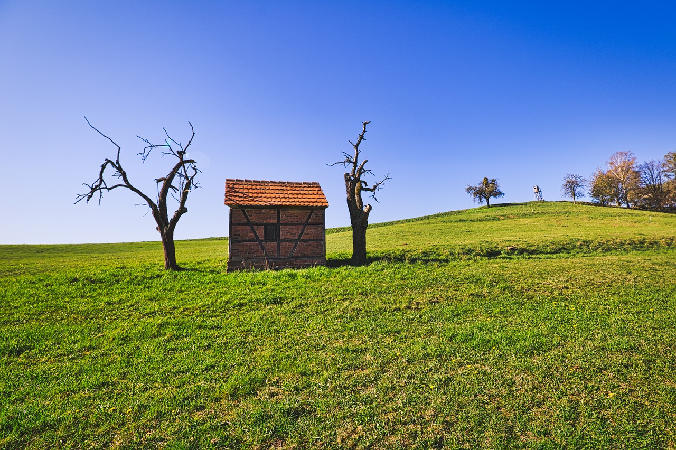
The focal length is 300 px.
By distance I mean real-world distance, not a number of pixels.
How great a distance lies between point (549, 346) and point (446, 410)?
3604mm

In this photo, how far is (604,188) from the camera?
171 feet

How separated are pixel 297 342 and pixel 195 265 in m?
10.7

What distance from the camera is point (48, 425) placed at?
433cm

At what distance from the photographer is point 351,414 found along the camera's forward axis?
4457mm

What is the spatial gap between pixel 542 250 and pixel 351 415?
18.3m

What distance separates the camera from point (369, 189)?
670 inches

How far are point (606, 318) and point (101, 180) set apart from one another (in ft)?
67.3

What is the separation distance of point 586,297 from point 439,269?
5108 mm

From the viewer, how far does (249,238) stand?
15367 mm

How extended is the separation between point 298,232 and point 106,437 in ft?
39.9

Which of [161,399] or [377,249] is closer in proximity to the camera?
[161,399]

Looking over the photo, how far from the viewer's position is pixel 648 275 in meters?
12.0

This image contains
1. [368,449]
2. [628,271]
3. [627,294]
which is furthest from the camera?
[628,271]

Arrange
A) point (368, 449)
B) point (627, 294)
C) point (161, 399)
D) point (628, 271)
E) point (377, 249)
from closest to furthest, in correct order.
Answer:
point (368, 449), point (161, 399), point (627, 294), point (628, 271), point (377, 249)

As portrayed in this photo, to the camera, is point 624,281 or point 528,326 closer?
point 528,326

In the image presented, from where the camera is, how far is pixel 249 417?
173 inches

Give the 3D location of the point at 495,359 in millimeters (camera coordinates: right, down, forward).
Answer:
(3183, 2714, 5996)

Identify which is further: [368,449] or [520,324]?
[520,324]

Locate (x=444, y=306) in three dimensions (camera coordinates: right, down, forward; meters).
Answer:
(3.26, 2.48, 9.09)

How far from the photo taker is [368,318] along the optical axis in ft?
26.9

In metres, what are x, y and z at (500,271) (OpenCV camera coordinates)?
(6.99, 2.00, 12.73)

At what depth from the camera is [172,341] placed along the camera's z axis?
698 centimetres
